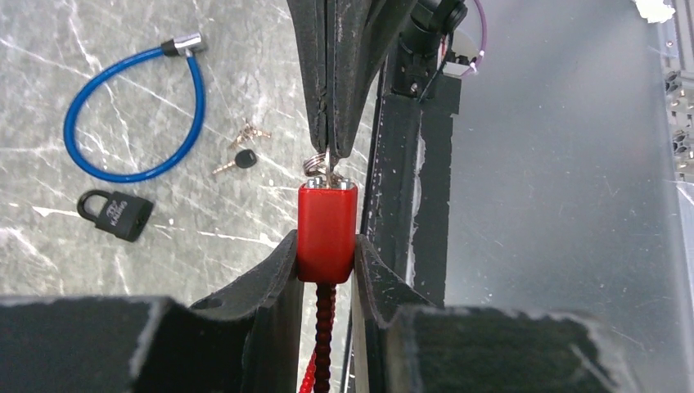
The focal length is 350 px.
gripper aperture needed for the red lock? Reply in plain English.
I'd estimate 0.018 m.
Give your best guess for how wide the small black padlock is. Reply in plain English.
Maybe 0.051 m.
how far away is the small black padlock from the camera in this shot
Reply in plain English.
Around 0.445 m.
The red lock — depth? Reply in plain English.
Approximately 0.110 m.
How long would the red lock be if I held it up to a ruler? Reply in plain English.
Around 0.029 m, longest side.
